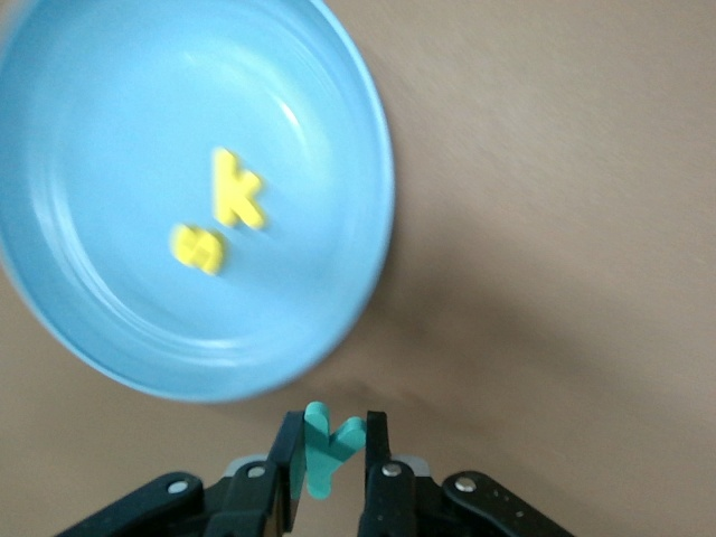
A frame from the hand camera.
Is it the spot at pixel column 695, row 200 or the spot at pixel column 124, row 356 that's closer to the camera? the spot at pixel column 695, row 200
Find the distance between the spot at pixel column 612, row 253 and the camera. roughly 17.9 centimeters
If I drew a straight line from the spot at pixel column 695, row 200 to the spot at pixel column 503, row 43, how long would it be? roughly 9.8 centimeters
Give the depth of the spot at pixel column 555, row 106 relative to the camera. roughly 17.4 centimeters
How far does the camera sit from the spot at pixel column 366, row 289? roughly 17.4 centimeters
